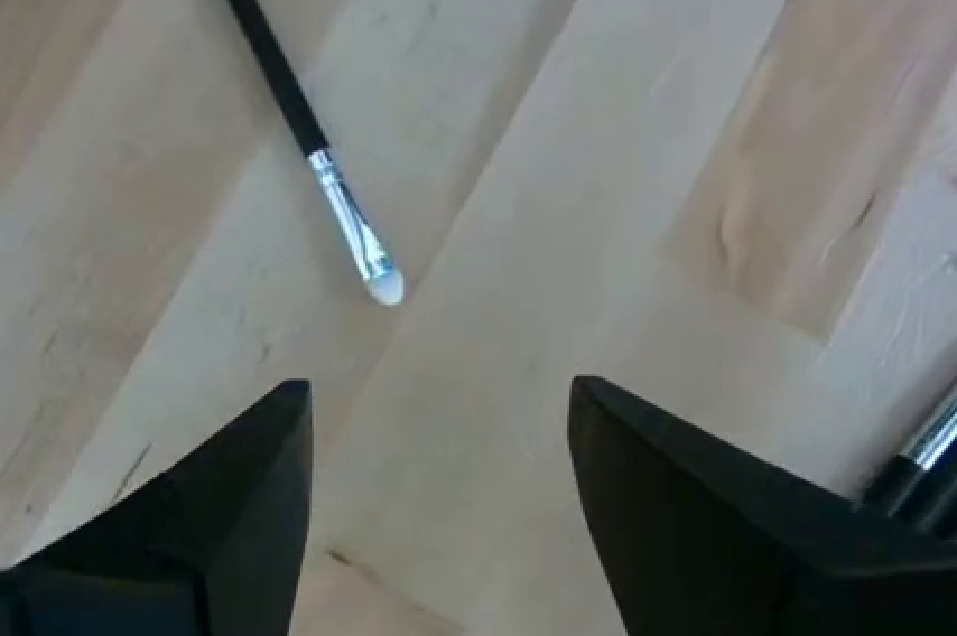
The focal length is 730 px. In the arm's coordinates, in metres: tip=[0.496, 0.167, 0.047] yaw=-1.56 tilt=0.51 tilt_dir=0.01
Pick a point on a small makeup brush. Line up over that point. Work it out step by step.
Small makeup brush: pixel (377, 267)
Going straight down, the gripper lands at: (433, 412)
Gap right in the picture ≈ -0.012 m
Gap up in the picture ≈ 0.031 m
Picture right, in the arm's axes = (cos(yaw), sin(yaw)) = (cos(-1.56), sin(-1.56)) = (0.011, -1.000)
Picture up, in the arm's axes = (-sin(yaw), cos(yaw)) = (1.000, 0.011)
Move = gap right · picture right + gap up · picture up = -0.012 · (0.011, -1.000) + 0.031 · (1.000, 0.011) = (0.031, 0.012) m
Target = tip + move = (0.496, 0.167) + (0.031, 0.012) = (0.527, 0.179) m
Distance to move = √(0.031² + 0.012²) = 0.033 m
Already lined up (within 0.02 m)? 0.033 ≥ 0.02, so no
